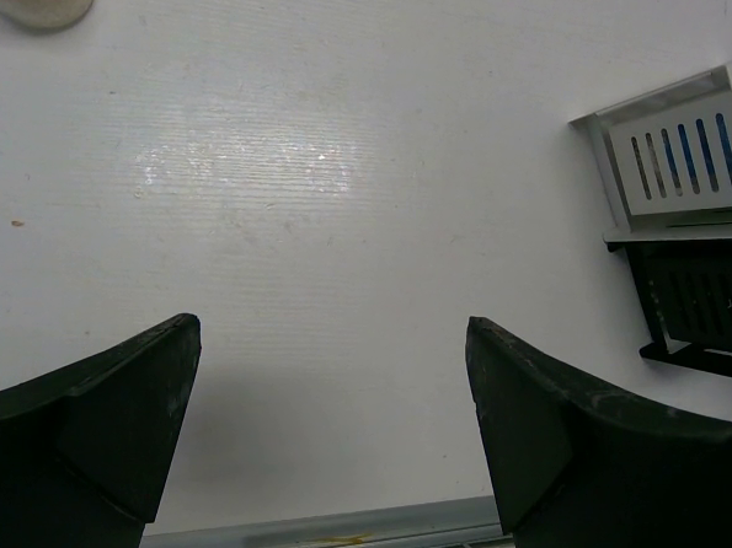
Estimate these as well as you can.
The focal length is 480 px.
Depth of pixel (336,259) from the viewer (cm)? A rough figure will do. 35 cm
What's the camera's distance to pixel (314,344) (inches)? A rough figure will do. 14 in
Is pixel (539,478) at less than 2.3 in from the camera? no
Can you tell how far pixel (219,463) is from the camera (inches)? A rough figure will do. 13 in
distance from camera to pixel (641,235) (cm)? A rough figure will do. 39 cm
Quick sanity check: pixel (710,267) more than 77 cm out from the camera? no
